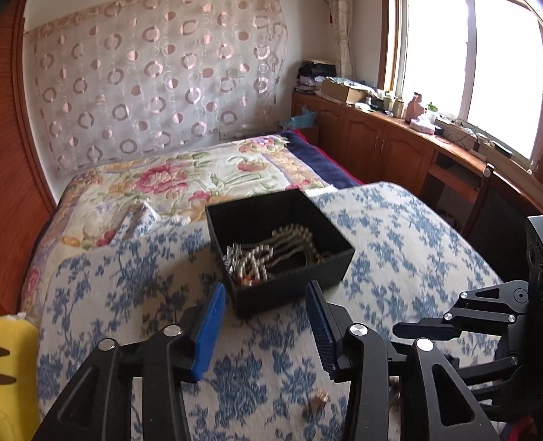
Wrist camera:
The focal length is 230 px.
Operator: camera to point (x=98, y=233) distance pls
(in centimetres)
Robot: ~67.6 centimetres
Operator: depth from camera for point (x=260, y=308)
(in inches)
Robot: ~8.4 inches
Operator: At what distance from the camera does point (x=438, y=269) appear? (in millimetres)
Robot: ~268 millimetres
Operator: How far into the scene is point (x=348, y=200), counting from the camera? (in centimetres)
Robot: ~39.0 centimetres
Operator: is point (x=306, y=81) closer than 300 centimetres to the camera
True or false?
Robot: true
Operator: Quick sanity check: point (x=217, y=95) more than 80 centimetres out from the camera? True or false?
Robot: true
